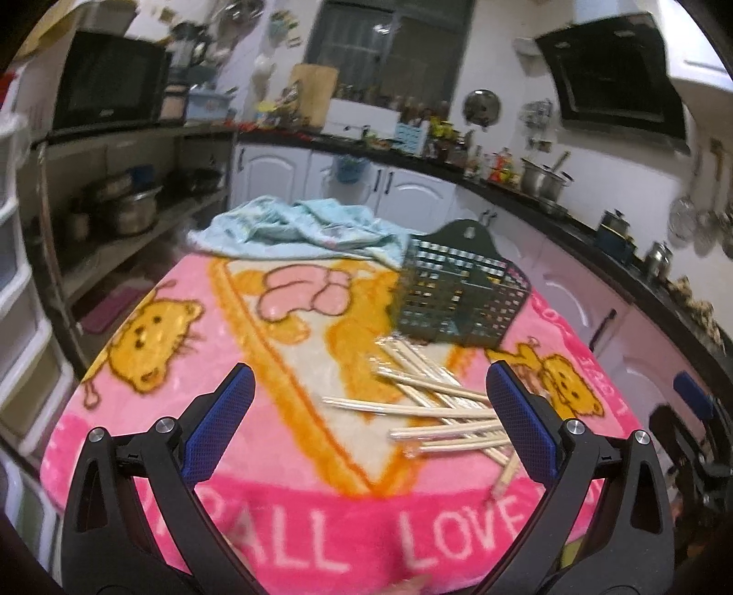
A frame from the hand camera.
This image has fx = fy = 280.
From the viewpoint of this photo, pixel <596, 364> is 42 cm away.
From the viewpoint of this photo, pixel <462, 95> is 163 cm away.
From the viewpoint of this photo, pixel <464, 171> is 178 cm away.
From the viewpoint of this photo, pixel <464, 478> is 21 cm away.
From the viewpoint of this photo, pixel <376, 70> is 163 cm away.
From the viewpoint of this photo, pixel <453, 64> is 156 cm away.
